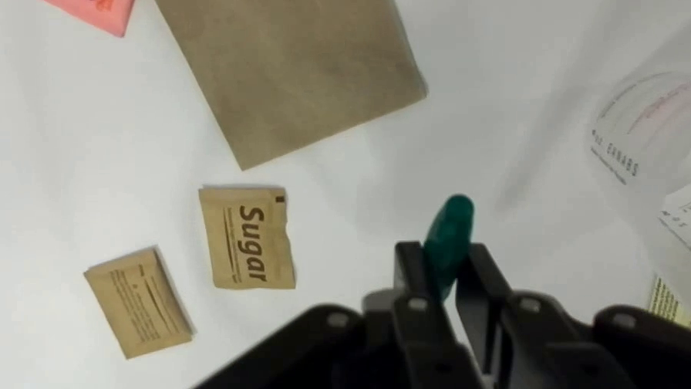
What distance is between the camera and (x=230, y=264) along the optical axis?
0.323 metres

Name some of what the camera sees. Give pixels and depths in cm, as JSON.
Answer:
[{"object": "cup", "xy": [644, 193], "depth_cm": 21.2}, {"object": "Sugar packet", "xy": [247, 237], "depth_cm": 31.6}, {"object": "blue pen", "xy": [453, 218], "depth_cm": 16.1}]

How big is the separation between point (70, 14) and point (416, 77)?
17.8 cm

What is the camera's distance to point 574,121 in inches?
11.54

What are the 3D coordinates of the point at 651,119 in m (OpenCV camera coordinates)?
(0.120, -0.029, 0.226)

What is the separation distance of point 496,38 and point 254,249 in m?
0.169

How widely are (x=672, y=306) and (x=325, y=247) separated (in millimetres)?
198

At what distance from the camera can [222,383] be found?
98 mm

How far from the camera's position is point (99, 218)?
0.323 m

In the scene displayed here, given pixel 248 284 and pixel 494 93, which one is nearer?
pixel 494 93

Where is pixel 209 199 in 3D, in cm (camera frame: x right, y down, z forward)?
(-7.6, 0.3, 31.3)

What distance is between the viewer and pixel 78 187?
1.044 ft

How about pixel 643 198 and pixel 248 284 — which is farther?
pixel 248 284

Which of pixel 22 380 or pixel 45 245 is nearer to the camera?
pixel 45 245

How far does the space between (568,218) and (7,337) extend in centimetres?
34.8

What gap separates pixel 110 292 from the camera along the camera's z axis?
13.19 inches

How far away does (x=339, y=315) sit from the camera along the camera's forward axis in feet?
0.391

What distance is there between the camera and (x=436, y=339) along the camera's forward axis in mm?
110
